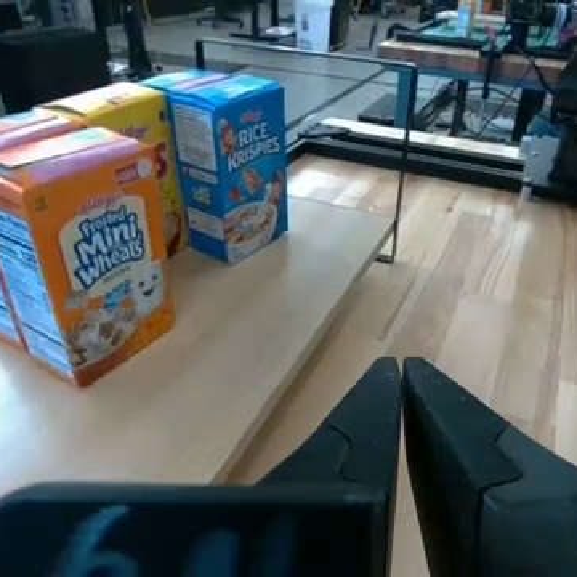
[request] I'm curious how wide the blue cereal box at (229, 111) is. Use a full sentence.
[reply] The blue cereal box at (229, 111) measures 3.2 inches across.
[request] How long is the blue cereal box at (229, 111) from one end to the other? Use a full sentence.
[reply] The physical length of the blue cereal box at (229, 111) comes to roughly 5.2 inches.
[request] What distance separates the orange box at (64, 193) from the blue cereal box at (229, 111)? Use a full sentence.
[reply] The direct distance between the orange box at (64, 193) and the blue cereal box at (229, 111) works out to 5.6 inches.
[request] Compare the depth of the blue cereal box at (229, 111) and the orange box at (64, 193). Which is farther? Use a full sentence.
[reply] Given the blue cereal box at (229, 111) and the orange box at (64, 193), the farther one from the lens is the blue cereal box.
[request] Please estimate the real-world length of the orange box at (64, 193), taking its longest visible dimension. Use a full sentence.
[reply] Along its longest axis, the orange box at (64, 193) measures 5.0 inches.
